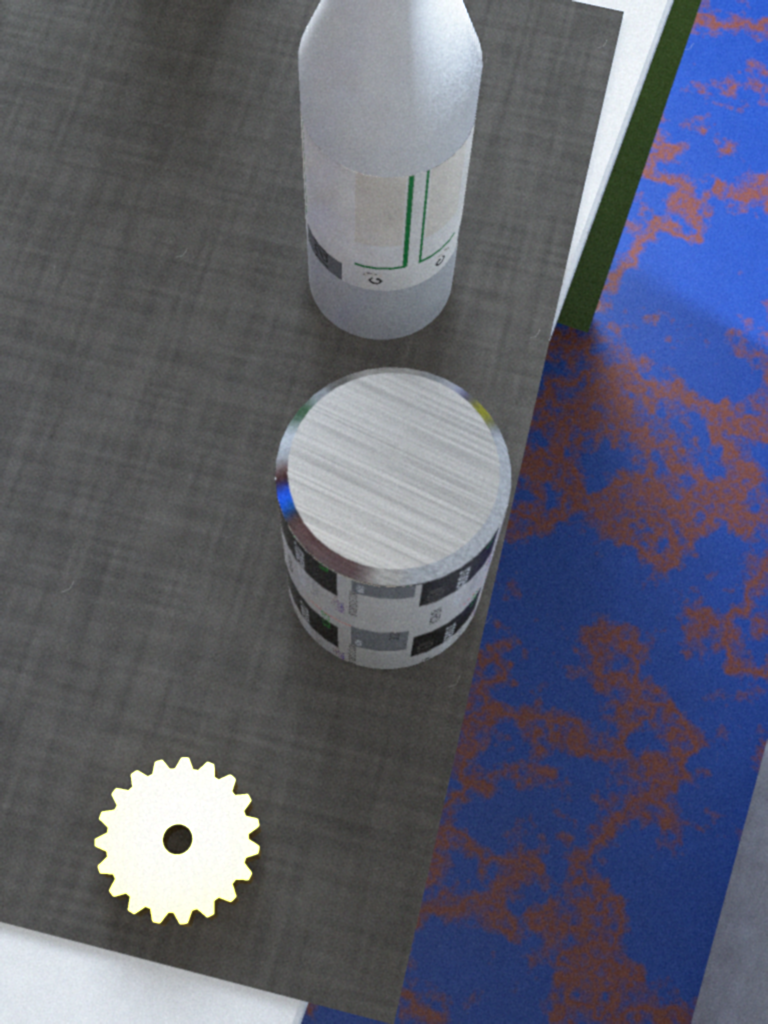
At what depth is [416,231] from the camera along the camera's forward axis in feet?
1.641

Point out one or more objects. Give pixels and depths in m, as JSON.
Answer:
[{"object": "gear", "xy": [152, 830], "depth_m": 0.486}]

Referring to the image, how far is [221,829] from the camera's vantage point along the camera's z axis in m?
0.487

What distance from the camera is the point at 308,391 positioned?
1.850ft

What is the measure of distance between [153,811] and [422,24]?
27.6 cm

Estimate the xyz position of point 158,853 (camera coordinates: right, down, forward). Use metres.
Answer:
(-0.078, 0.118, 0.483)

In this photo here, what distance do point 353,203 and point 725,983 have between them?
2.997ft

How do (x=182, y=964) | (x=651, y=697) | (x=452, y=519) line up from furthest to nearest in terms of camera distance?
(x=651, y=697) > (x=182, y=964) > (x=452, y=519)

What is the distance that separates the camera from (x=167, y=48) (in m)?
0.622

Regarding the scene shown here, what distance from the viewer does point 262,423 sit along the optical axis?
55.8 cm

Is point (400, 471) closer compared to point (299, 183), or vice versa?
point (400, 471)

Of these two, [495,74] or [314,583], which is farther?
[495,74]

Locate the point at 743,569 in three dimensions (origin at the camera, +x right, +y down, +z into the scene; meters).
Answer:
(0.362, 0.058, 1.408)

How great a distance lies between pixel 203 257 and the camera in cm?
58.5

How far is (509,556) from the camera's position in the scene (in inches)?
55.39

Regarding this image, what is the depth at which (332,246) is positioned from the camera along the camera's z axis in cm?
51.9

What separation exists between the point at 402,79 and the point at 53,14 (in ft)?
0.875

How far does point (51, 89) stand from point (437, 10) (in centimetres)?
25.6
